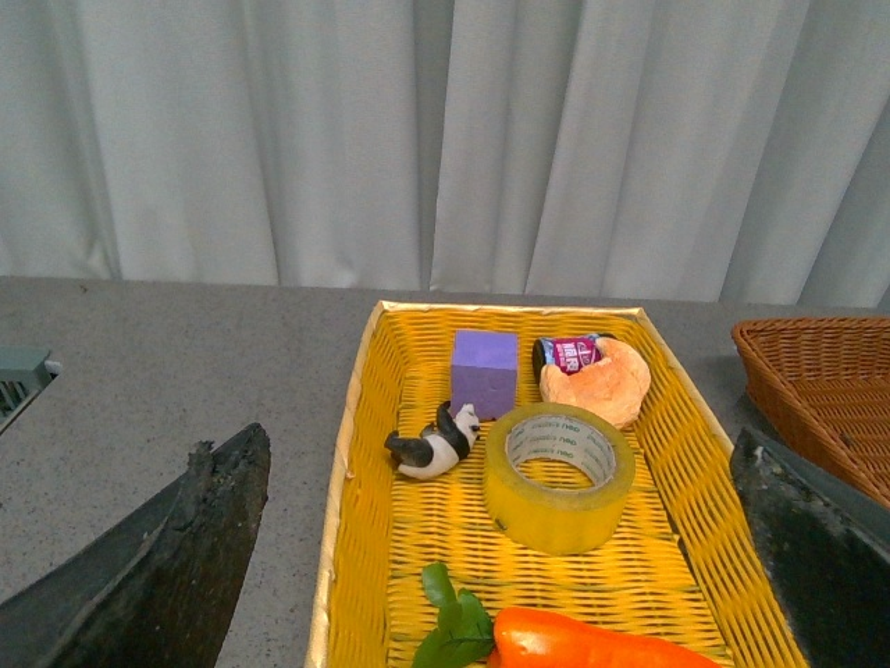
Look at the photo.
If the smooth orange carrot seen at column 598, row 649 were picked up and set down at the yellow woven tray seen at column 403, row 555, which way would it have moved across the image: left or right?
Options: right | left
left
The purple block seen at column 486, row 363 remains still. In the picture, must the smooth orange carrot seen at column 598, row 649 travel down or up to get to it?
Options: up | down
up
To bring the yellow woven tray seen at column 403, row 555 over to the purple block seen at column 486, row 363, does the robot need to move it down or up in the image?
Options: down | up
up
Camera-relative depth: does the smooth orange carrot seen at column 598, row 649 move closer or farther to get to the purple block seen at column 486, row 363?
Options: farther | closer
farther
